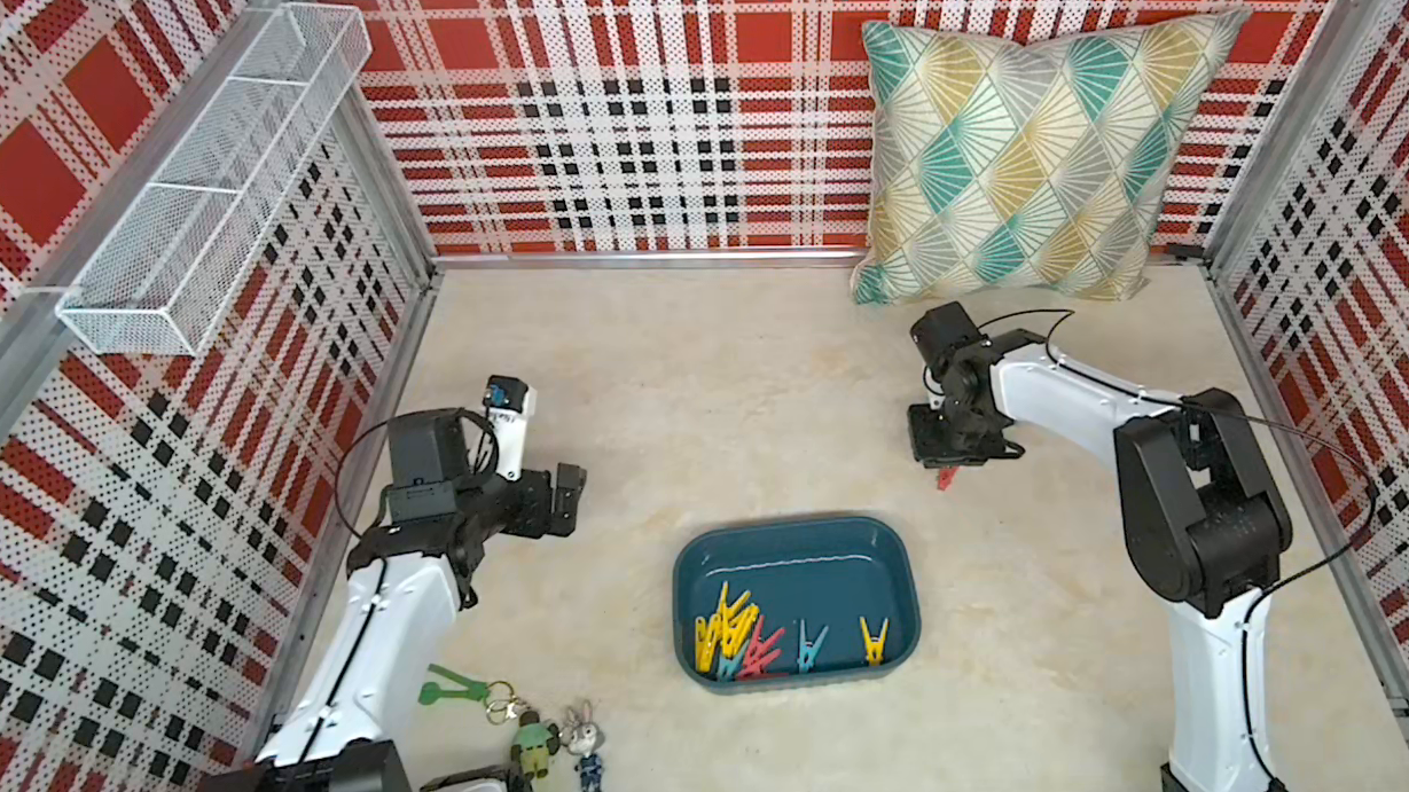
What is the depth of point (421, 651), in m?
0.539
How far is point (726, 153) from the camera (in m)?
1.163
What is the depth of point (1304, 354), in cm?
108.7
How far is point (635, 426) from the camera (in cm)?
105.8
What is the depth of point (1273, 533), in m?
0.570
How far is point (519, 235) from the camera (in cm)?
126.7
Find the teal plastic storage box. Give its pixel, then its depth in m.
(860, 565), 0.933 m
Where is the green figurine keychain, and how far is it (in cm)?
(539, 739), 80.7 cm
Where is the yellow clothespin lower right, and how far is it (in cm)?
(874, 645), 86.6 cm
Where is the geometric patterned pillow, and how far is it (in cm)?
(1038, 165), 95.6 cm
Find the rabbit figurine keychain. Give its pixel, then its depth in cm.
(584, 738), 79.8 cm
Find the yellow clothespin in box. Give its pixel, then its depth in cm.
(727, 629), 86.7 cm
